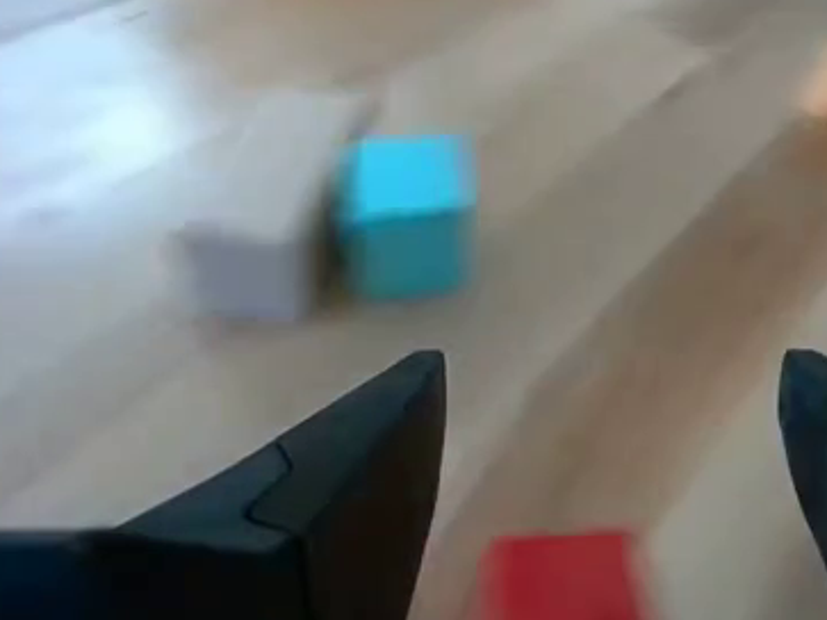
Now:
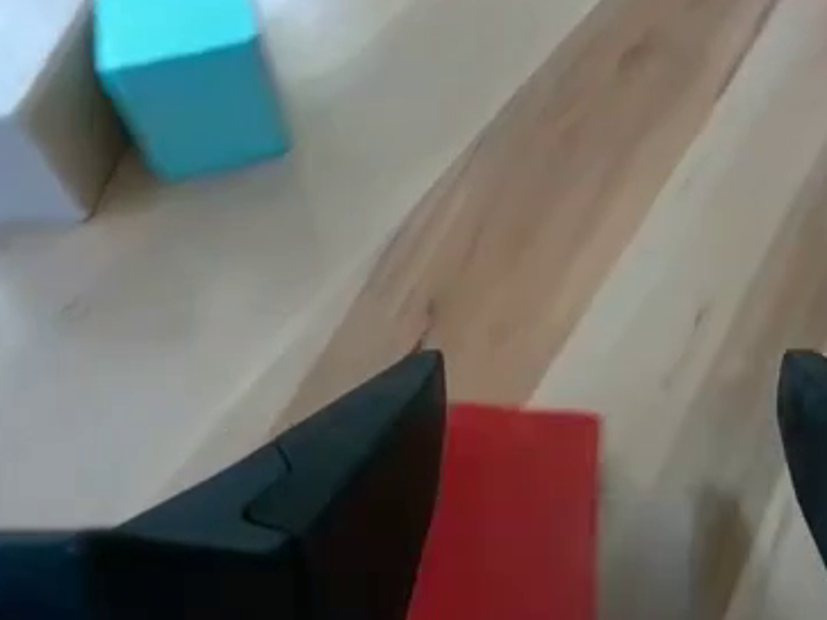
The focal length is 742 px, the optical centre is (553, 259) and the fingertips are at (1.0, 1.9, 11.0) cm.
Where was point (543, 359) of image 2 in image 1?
[663, 505]
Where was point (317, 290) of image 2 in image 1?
[488, 406]
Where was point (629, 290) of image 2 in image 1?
[735, 457]
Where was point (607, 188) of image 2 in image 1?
[722, 358]
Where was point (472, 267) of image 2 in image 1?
[612, 411]
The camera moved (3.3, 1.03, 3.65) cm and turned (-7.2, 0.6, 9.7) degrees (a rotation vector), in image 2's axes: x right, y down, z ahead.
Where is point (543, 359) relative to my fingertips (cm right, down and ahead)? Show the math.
Same point in image 1: (663, 505)
Lens distortion: small
Without the rotation = (663, 505) rotated by (7.2, -0.6, -9.7) degrees = (683, 385)
Disparity in x = 683 - 543 = 140 px
Pixels from centre = 683 - 553 = 130 px
Depth = (focal length * move right - pixels from centre * move ahead) / disparity = (742 * 3.3 - 130 * 3.65) / 140 = (2448.6 - 474.5) / 140 = 1974.1 / 140 = 14.1 cm
Right of the camera = (x - centre x) * depth / focal length = (543 - 553) * 14.1 / 742 = -0.2 cm
Down from the camera = (y - centre y) * depth / focal length = (359 - 259) * 14.1 / 742 = 1.9 cm
Offset = (right, down, depth) - fingertips = (-0.2, 1.9, 14.1) - (1.0, 1.9, 11.0) = (-1.2, 0.0, 3.1) cm
Between the fingers? no
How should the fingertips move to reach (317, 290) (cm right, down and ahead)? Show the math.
Same point in image 1: (488, 406)
Lens distortion: small
Without the rotation = (488, 406) rotated by (7.2, -0.6, -9.7) degrees = (499, 321)
Disparity in x = 499 - 317 = 182 px
Pixels from centre = 499 - 553 = -54 px
Depth = (focal length * move right - pixels from centre * move ahead) / disparity = (742 * 3.3 - (-54) * 3.65) / 182 = (2448.6 - (-197.1)) / 182 = 2645.7 / 182 = 14.5 cm
Right of the camera = (x - centre x) * depth / focal length = (317 - 553) * 14.5 / 742 = -4.6 cm
Down from the camera = (y - centre y) * depth / focal length = (290 - 259) * 14.5 / 742 = 0.6 cm
Offset = (right, down, depth) - fingertips = (-4.6, 0.6, 14.5) - (1.0, 1.9, 11.0) = (-5.6, -1.3, 3.5) cm
Between the fingers? no
